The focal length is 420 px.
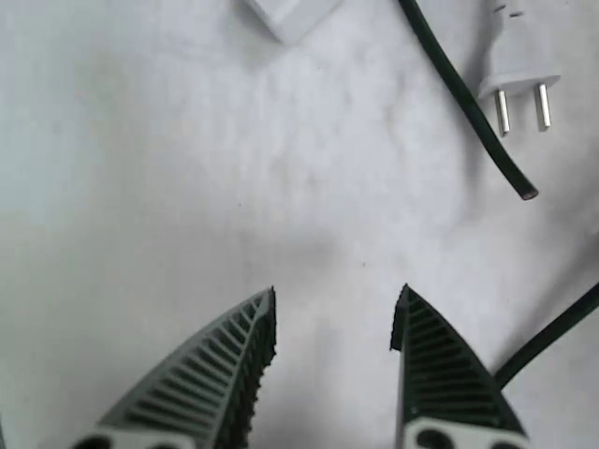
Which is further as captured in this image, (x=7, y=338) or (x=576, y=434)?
(x=7, y=338)

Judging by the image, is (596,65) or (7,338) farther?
(7,338)

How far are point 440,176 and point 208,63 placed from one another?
9.5 centimetres

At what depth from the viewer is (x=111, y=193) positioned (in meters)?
0.170

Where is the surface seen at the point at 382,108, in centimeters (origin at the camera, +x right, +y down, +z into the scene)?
(2.9, -4.2, 14.9)

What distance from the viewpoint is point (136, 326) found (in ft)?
0.559

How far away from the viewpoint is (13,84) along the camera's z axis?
17.7cm

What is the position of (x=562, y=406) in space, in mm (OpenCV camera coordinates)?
(88, 60, 142)

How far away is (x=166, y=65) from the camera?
164 millimetres

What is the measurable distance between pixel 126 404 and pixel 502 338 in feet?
0.393

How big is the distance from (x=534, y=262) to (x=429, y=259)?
0.034m

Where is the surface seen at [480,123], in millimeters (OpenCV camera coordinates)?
(59, -34, 138)

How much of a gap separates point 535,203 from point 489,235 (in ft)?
0.058

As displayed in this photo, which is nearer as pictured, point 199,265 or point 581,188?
point 581,188

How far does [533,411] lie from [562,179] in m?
0.079

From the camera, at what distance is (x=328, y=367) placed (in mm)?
156

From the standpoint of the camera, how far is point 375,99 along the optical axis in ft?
0.490

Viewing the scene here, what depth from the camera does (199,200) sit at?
163 millimetres

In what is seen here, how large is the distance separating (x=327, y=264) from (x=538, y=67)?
0.093 m

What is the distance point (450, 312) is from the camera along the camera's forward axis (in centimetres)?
14.8

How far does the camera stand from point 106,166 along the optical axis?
0.559 ft
